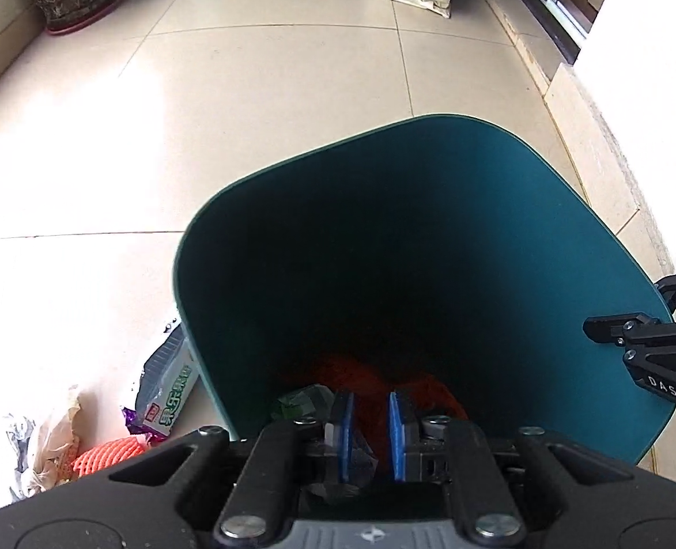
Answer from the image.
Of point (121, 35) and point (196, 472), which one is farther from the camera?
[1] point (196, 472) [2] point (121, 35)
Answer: 2
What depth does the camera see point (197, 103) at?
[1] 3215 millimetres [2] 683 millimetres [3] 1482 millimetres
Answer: 2
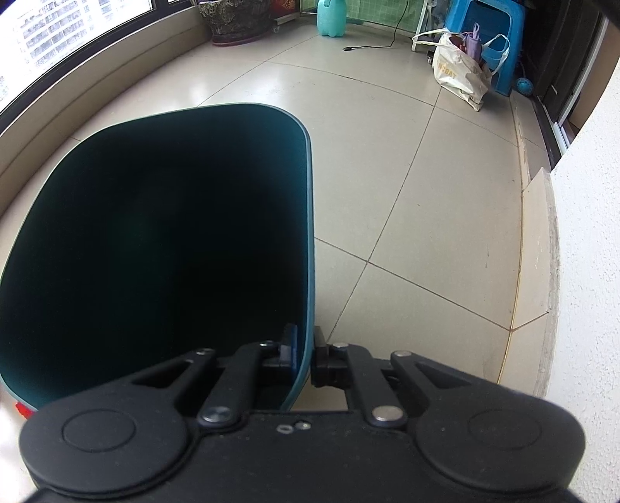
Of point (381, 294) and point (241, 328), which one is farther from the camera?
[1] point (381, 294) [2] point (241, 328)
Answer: 1
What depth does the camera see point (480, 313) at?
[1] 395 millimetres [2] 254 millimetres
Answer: 1
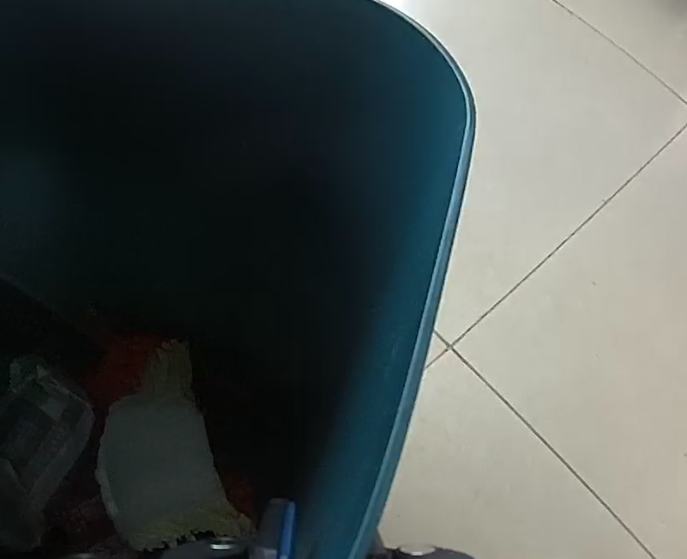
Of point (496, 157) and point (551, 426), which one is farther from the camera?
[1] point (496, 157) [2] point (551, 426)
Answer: 1
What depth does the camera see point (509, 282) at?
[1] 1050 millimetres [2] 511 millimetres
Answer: 2
